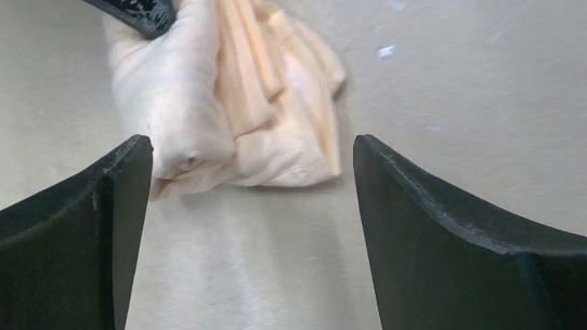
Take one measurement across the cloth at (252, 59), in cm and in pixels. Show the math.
Actual span ~ 9.3 cm
Edges: (112, 78), (330, 50)
Span in pixels = sqrt((330 - 112)**2 + (78 - 50)**2) = 220 px
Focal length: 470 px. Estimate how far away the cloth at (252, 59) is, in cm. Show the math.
Depth = focal length * actual span / span in pixels = 470 * 9.3 / 220 = 19.9 cm
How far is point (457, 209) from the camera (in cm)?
8.7
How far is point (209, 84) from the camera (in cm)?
18.5
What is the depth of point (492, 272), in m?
0.063
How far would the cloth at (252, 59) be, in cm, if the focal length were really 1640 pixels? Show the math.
Depth = focal length * actual span / span in pixels = 1640 * 9.3 / 220 = 69.3 cm
